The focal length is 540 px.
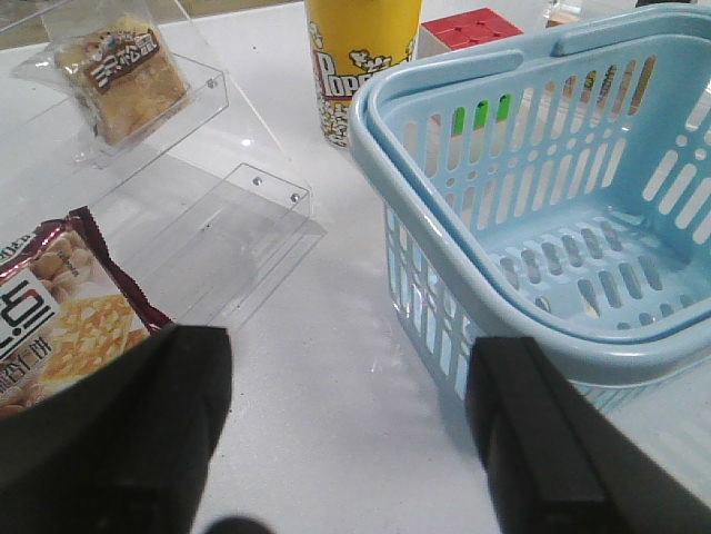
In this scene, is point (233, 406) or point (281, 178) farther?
point (281, 178)

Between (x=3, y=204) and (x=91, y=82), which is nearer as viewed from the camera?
(x=91, y=82)

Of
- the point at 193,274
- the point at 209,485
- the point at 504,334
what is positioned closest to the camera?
the point at 504,334

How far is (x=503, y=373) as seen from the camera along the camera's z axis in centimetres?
9.8

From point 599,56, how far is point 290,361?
319 mm

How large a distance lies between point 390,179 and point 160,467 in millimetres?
216

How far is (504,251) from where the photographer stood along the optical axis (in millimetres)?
482

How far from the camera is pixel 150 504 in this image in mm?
73

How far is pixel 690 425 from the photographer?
383 mm

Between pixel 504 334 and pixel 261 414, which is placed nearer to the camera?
pixel 504 334

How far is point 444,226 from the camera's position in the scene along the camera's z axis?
256 mm

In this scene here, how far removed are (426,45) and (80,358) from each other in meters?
0.451

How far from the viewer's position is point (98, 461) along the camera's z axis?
76 mm

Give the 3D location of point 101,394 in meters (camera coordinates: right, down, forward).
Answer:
(-0.038, 0.023, 0.083)

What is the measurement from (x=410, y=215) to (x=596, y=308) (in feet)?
0.815

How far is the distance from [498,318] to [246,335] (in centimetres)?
25.8

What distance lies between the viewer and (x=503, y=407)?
9.0 cm

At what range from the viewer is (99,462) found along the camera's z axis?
0.076 meters

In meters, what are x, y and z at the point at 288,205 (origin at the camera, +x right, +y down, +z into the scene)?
(-0.066, -0.036, 0.529)

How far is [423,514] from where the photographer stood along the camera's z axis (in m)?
0.344

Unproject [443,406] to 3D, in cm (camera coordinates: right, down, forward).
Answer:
(6.3, 11.8, 39.2)

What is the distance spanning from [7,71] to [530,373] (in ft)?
2.580

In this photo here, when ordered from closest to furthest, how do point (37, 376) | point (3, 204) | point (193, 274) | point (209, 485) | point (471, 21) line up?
point (37, 376) → point (209, 485) → point (193, 274) → point (3, 204) → point (471, 21)
